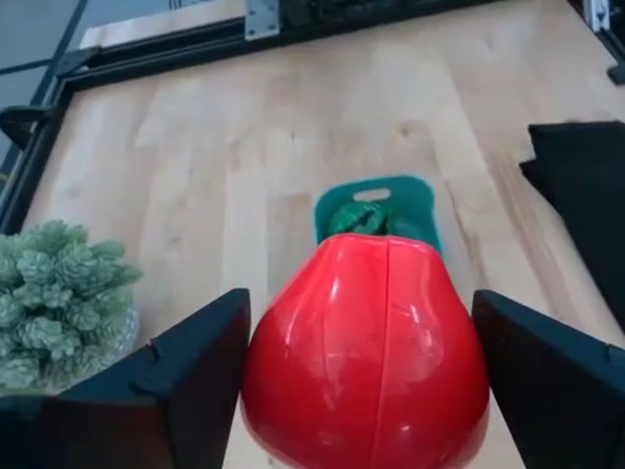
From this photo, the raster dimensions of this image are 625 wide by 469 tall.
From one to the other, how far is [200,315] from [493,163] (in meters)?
0.41

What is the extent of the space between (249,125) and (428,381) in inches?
19.41

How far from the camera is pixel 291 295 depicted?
0.09m

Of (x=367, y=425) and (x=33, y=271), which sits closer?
(x=367, y=425)

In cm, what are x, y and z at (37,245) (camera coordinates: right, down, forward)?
(-19.8, 0.8, 31.8)

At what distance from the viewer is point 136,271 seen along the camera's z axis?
1.170 feet

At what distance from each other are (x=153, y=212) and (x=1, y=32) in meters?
3.10

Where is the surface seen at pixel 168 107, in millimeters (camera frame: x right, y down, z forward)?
(-192, -171, 587)

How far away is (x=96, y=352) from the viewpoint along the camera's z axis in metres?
0.32

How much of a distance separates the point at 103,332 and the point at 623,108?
0.53 meters

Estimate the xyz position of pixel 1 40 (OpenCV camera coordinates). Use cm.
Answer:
(-187.7, -117.3, 267.6)

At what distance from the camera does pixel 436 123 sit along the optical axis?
0.47 meters

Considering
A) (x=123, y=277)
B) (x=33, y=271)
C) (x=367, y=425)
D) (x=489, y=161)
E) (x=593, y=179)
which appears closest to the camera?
(x=367, y=425)

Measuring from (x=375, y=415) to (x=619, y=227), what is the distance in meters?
0.37

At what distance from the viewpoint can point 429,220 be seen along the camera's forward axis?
36.7 cm

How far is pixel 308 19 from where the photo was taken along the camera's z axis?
60.4 cm

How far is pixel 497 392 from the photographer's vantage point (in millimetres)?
93

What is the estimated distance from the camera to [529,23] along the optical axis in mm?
540

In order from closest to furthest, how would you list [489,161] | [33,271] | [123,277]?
1. [33,271]
2. [123,277]
3. [489,161]

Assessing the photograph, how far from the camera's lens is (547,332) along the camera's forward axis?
0.08 meters

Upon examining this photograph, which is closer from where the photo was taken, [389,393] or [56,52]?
[389,393]

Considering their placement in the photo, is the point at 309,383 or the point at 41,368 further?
the point at 41,368

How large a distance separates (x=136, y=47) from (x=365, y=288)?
703mm
